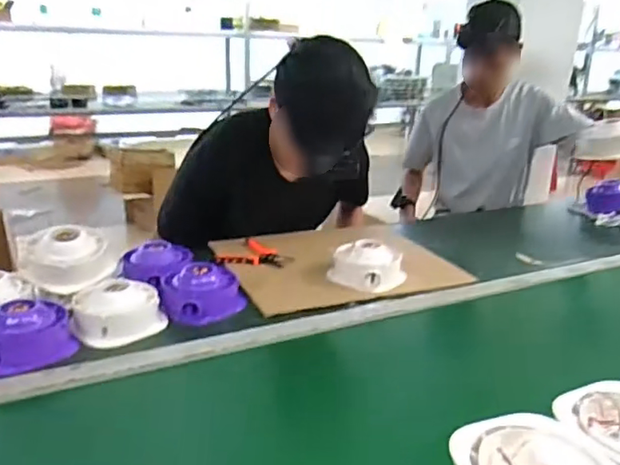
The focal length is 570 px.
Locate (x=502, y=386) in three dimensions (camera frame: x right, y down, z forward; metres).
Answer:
(0.666, 0.531, 1.948)

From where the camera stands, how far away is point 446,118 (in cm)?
193.6

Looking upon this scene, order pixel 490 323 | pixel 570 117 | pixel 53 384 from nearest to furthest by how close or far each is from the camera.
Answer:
pixel 53 384 < pixel 570 117 < pixel 490 323

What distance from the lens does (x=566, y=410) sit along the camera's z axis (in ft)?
1.95

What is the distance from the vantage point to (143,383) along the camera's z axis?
994 mm

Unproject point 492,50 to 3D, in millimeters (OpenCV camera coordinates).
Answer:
(523, -519, 1669)

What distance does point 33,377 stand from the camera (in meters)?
0.81

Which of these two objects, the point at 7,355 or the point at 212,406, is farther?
the point at 212,406

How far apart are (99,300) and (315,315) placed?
34.7cm

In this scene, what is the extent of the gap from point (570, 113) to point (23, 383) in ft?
5.45

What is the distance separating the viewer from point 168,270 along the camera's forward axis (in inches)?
41.67

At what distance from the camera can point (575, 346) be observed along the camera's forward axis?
1.82 m

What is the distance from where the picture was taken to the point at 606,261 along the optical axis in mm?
1301

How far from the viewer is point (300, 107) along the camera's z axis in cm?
111.8

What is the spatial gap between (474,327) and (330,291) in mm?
1102

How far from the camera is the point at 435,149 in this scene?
1985 millimetres

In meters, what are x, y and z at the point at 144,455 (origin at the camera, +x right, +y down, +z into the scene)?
(-0.291, 0.393, 0.989)

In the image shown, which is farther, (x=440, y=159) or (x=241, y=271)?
(x=440, y=159)

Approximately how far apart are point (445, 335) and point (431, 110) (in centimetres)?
79.0

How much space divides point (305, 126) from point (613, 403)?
0.73 m

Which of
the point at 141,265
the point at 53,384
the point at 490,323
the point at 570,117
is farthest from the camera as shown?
the point at 490,323
